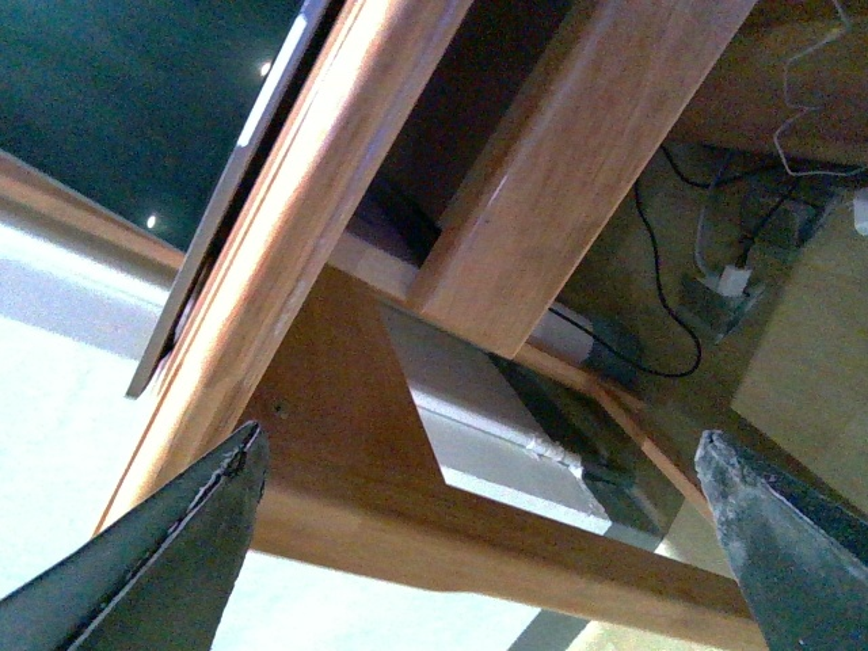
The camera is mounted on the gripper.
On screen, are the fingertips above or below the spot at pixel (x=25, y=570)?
above

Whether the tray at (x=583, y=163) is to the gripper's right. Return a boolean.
true

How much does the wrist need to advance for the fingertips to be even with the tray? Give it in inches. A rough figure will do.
roughly 4 inches

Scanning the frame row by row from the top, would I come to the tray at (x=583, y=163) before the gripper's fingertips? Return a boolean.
true

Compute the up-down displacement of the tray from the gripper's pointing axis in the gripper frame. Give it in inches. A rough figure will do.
up 1 inch

